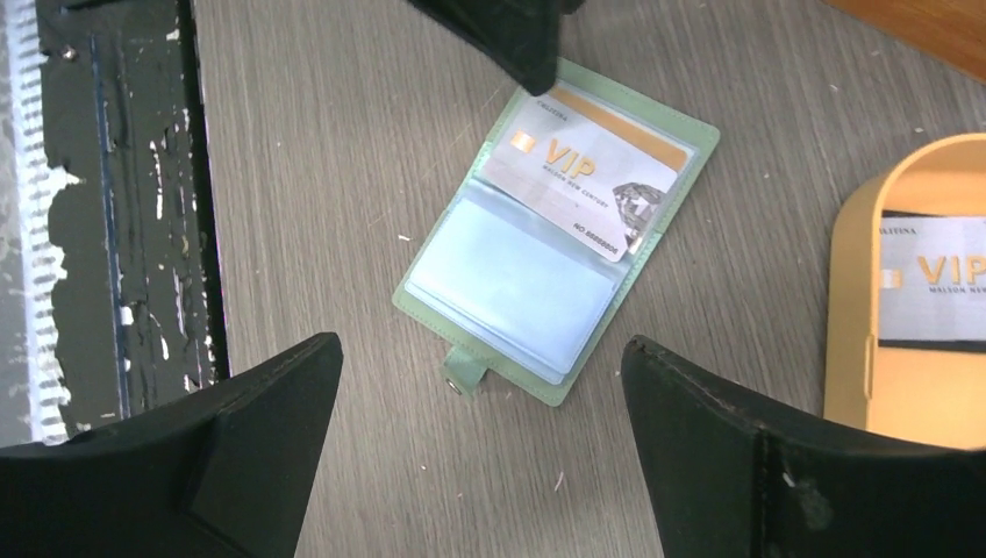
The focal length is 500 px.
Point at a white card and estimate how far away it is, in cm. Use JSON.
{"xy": [933, 247], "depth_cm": 21.8}
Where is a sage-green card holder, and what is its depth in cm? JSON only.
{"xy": [552, 223], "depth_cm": 25.2}
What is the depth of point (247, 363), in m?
0.28
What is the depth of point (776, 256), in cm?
24.1
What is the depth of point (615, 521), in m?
0.24
